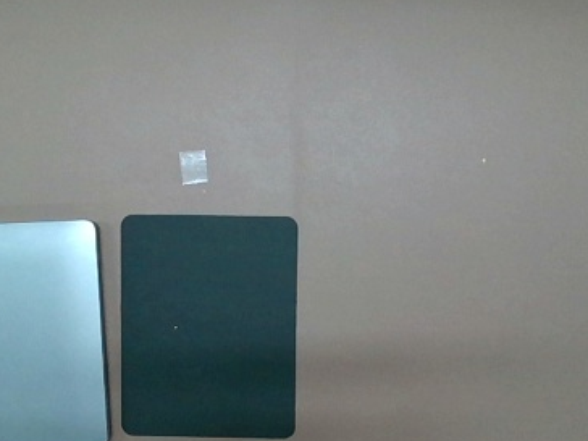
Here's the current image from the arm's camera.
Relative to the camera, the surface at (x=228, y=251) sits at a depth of 574mm.
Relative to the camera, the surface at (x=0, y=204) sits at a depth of 574mm.
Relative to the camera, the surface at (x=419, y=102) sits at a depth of 576mm.
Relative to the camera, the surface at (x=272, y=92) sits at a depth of 576mm.
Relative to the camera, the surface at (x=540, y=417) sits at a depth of 575mm.
